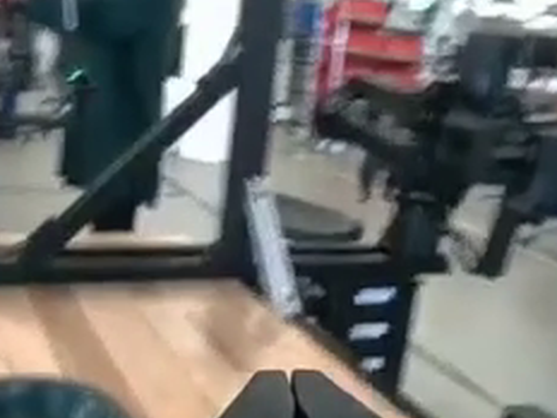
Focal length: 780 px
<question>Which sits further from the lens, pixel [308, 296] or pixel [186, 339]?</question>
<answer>pixel [308, 296]</answer>
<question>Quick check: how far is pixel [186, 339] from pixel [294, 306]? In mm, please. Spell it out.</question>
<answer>one hundred forty millimetres</answer>
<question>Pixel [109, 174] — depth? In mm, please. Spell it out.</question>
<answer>seven hundred sixty millimetres</answer>
